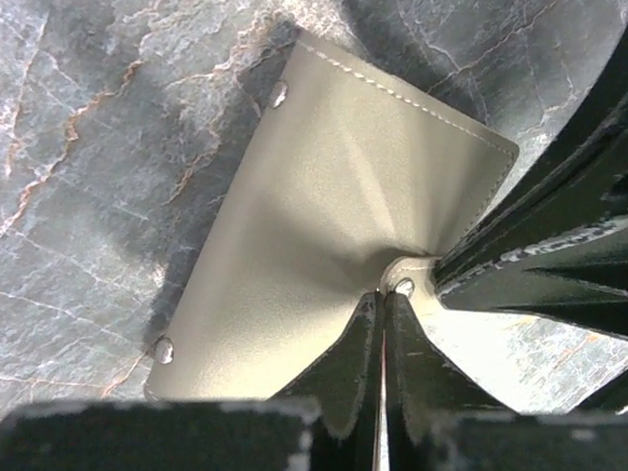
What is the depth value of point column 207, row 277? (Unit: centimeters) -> ~14.6 cm.
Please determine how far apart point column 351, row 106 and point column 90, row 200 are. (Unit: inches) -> ~2.6 in.
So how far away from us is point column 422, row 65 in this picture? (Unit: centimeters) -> ~14.6 cm.
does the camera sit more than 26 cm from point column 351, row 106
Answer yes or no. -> No.
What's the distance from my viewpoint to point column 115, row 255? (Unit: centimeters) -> ~14.6 cm.
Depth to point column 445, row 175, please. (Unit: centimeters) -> ~14.4 cm.
